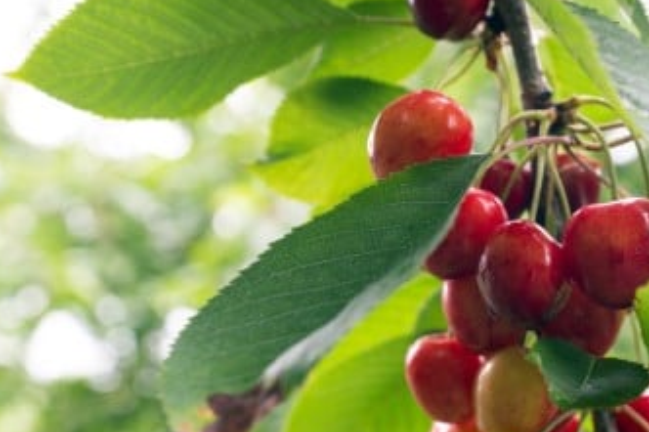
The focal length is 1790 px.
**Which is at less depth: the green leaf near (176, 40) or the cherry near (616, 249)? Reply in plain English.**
Out of the green leaf near (176, 40) and the cherry near (616, 249), closest to the camera is the cherry.

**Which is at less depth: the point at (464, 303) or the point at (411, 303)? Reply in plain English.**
Out of the point at (464, 303) and the point at (411, 303), closest to the camera is the point at (464, 303).

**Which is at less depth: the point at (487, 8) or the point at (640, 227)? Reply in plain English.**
Out of the point at (487, 8) and the point at (640, 227), closest to the camera is the point at (640, 227).

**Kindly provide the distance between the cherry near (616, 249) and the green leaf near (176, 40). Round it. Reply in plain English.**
From the cherry near (616, 249) to the green leaf near (176, 40) it is 14 centimeters.

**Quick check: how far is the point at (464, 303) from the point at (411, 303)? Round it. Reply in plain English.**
The 3D distance between the point at (464, 303) and the point at (411, 303) comes to 10 centimeters.

